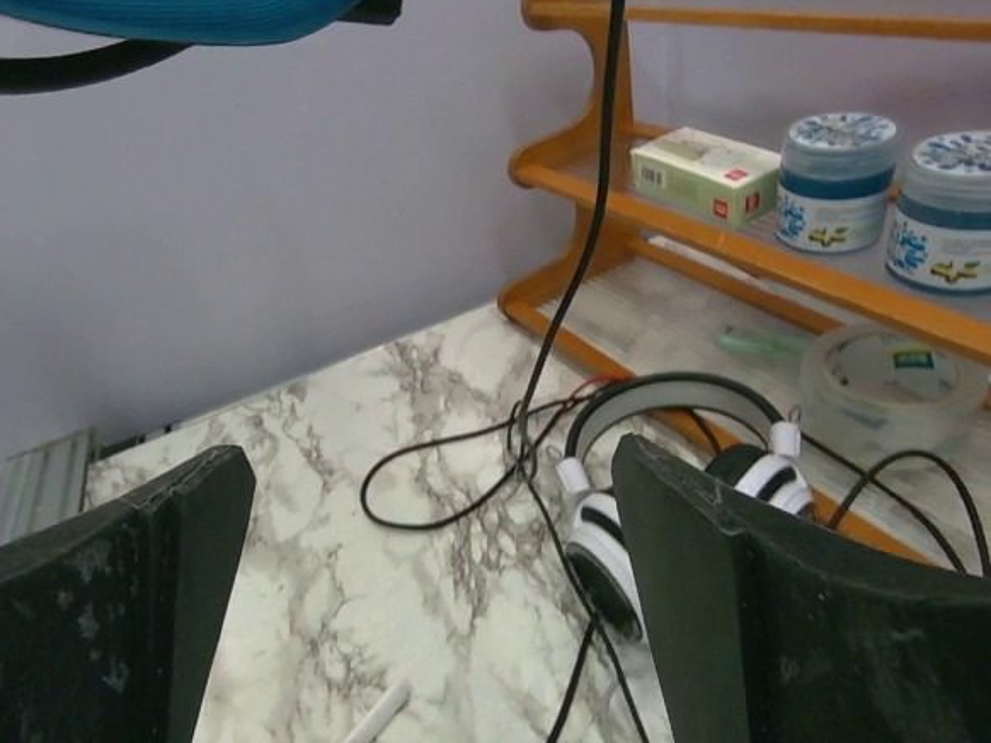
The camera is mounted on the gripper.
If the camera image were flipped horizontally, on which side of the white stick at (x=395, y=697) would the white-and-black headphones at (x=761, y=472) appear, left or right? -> Left.
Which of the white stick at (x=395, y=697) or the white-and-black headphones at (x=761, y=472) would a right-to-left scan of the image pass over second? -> The white stick.
